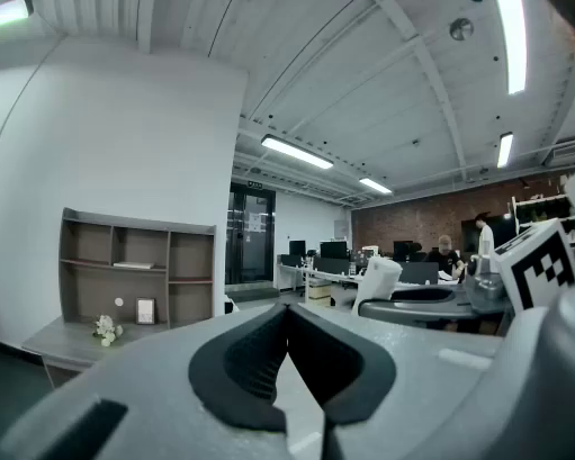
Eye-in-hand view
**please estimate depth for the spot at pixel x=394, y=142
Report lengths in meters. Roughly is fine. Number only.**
2.4

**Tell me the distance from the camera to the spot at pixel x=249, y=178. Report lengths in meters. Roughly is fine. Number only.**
3.6

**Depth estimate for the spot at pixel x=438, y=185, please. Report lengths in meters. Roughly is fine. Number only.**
3.7

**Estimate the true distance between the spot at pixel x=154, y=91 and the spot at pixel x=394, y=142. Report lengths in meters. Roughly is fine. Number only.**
3.2

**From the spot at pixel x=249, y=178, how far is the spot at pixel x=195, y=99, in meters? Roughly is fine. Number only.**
2.6

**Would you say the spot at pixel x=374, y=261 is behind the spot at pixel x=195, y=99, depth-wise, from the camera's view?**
No.

